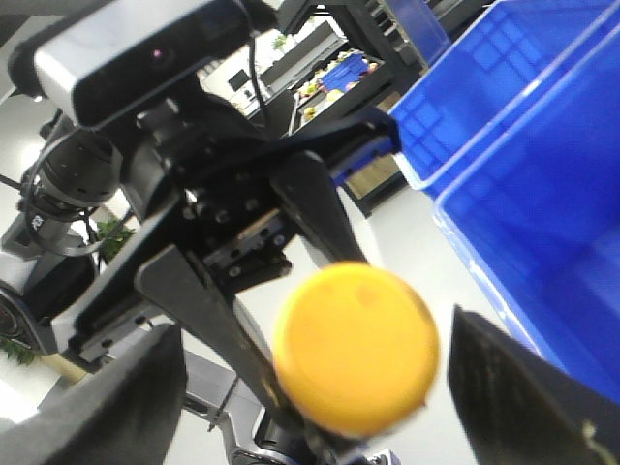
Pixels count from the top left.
Prompt: Camera-to-blue crate at pixel <530, 215> range? (in cm) Write numbers in words.
Response: Fifty-one centimetres.

Prompt: Can you estimate how wide the yellow button actually is? (in cm) Write numbers in words.
Response: Four centimetres.

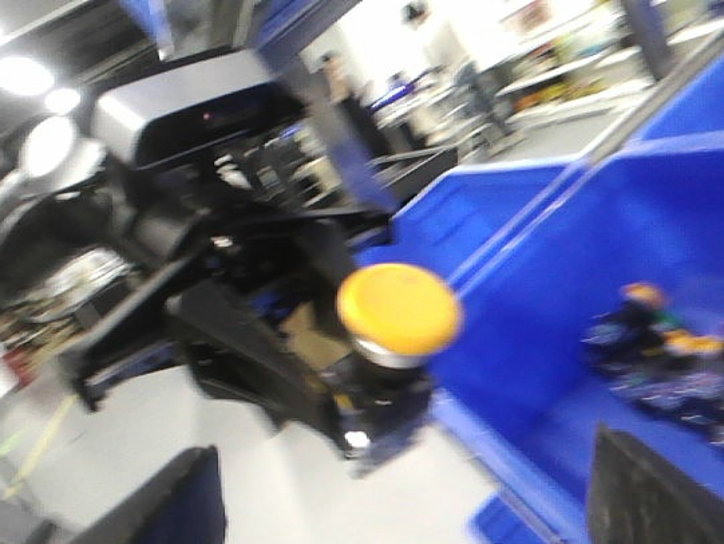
Prompt: Camera-to-yellow button at pixel <398, 307> range? (in cm) Write numbers in words.
Response: Twenty centimetres.

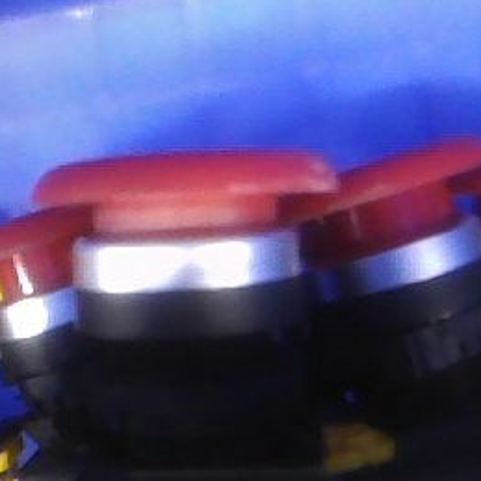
Prompt: Camera-to-red button at pixel <184, 192> range? (in cm) Write numbers in words.
Response: Eleven centimetres.

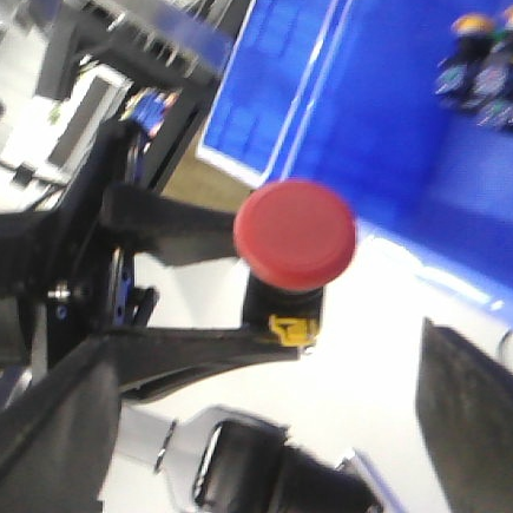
Prompt: Camera-to-red button at pixel <295, 230> range? (in cm) Write numbers in words.
Response: Eighteen centimetres.

